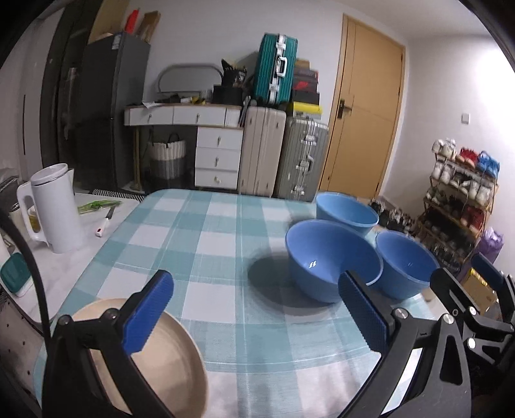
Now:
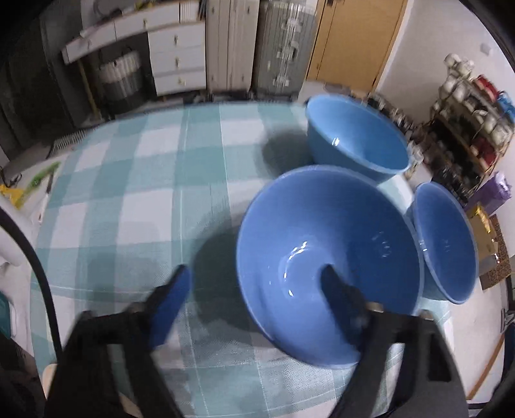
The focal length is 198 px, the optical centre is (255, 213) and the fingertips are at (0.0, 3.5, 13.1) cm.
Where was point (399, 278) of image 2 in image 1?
[370, 272]
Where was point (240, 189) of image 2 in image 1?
[276, 241]
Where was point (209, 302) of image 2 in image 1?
[259, 287]
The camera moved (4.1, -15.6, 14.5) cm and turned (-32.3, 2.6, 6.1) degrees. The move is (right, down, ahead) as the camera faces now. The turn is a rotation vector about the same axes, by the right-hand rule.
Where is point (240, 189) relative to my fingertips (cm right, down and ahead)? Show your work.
In image 1: (276, 241)
Lens distortion: small
With the camera's turn undone = (276, 241) rotated by (32.3, -2.6, -6.1) degrees = (265, 122)
Shift in y = 122 − 189 = -67 px
Pixels from centre = 122 − 213 = -91 px
Depth = (focal length × move down − pixels from centre × move ahead) / shift = (198 × (-15.6) − (-91) × 14.5) / (-67) = (-3088.8 − (-1319.5)) / (-67) = -1769.3 / (-67) = 26.4 cm
Right of the camera = (x − centre x) × depth / focal length = (240 − 255) × 26.4 / 198 = -2.0 cm
Down from the camera = (y − centre y) × depth / focal length = (189 − 213) × 26.4 / 198 = -3.2 cm
Offset = (right, down, depth) − fingertips = (-2.0, -3.2, 26.4) − (0.0, 3.5, 13.1) = (-2.0, -6.7, 13.3) cm
Between the fingers? no
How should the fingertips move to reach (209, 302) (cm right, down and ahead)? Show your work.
In image 1: (259, 287)
Lens distortion: small
With the camera's turn undone = (259, 287) rotated by (32.3, -2.6, -6.1) degrees = (251, 171)
Shift in y = 171 − 302 = -131 px
Pixels from centre = 171 − 213 = -42 px
Depth = (focal length × move down − pixels from centre × move ahead) / shift = (198 × (-15.6) − (-42) × 14.5) / (-131) = (-3088.8 − (-609)) / (-131) = -2479.8 / (-131) = 18.9 cm
Right of the camera ≈ -4.8 cm
Down from the camera ≈ 9.3 cm
Offset = (right, down, depth) − fingertips = (-4.8, 9.3, 18.9) − (0.0, 3.5, 13.1) = (-4.8, 5.8, 5.8) cm
Between the fingers? no
